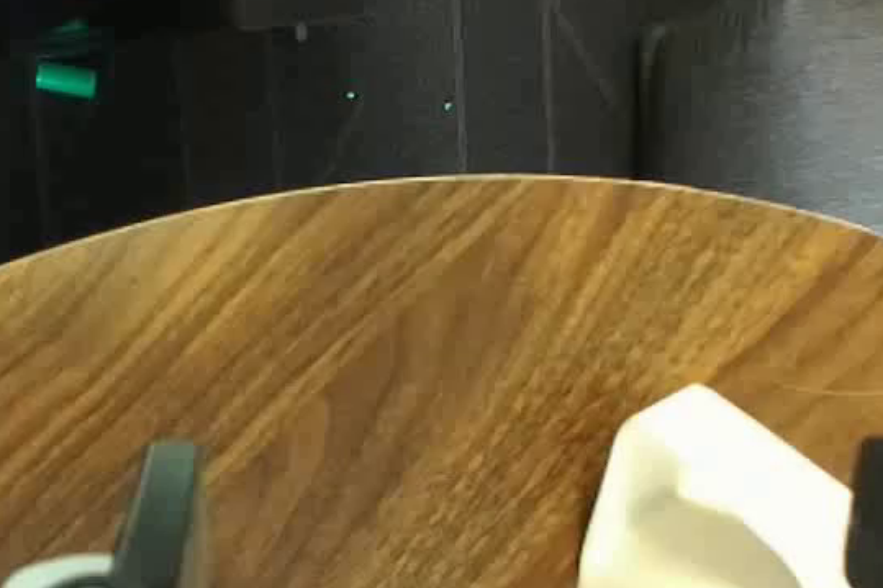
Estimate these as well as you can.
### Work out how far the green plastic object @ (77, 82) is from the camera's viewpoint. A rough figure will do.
~1342 mm

